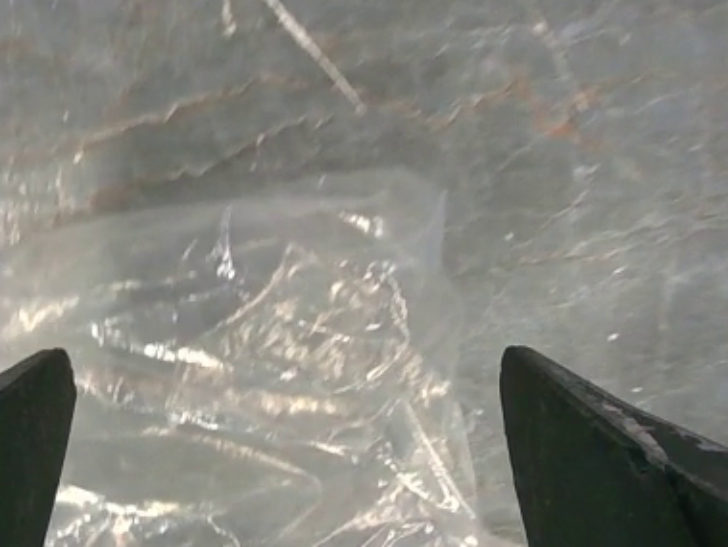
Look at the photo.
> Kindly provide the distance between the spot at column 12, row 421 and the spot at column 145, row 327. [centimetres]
Approximately 15.2 centimeters
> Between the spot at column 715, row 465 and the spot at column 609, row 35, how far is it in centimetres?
Approximately 24.1 centimeters
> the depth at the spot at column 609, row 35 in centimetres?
Approximately 29.8 centimeters
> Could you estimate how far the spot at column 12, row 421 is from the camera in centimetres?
Approximately 11.3 centimeters
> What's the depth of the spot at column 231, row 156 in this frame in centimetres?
Approximately 26.4 centimeters
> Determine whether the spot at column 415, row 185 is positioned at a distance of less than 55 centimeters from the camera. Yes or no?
Yes
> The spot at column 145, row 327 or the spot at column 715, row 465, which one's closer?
The spot at column 715, row 465
